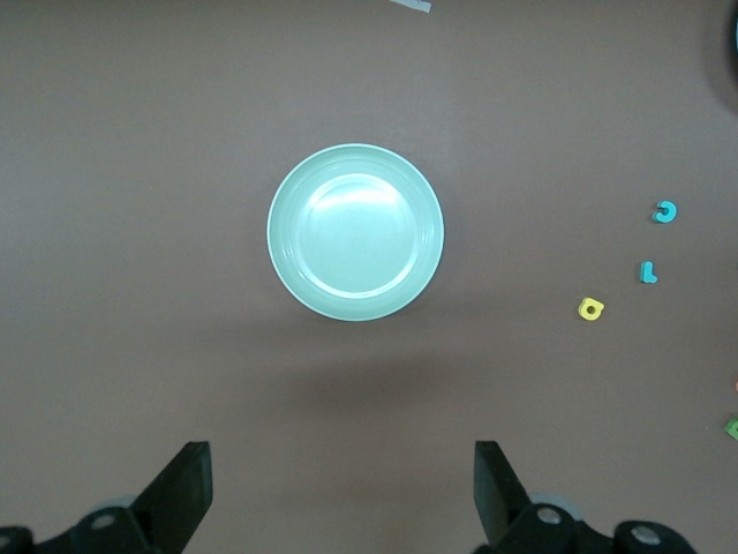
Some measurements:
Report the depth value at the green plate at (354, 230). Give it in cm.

That's 52.0 centimetres.

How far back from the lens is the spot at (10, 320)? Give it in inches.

Somewhere near 21.0 inches.

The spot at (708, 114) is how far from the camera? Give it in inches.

20.2 inches, roughly.

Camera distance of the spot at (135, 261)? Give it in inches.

Roughly 20.7 inches.

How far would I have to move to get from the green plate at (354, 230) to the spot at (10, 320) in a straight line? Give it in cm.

It comes to 42.8 centimetres.

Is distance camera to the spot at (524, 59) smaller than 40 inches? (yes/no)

yes

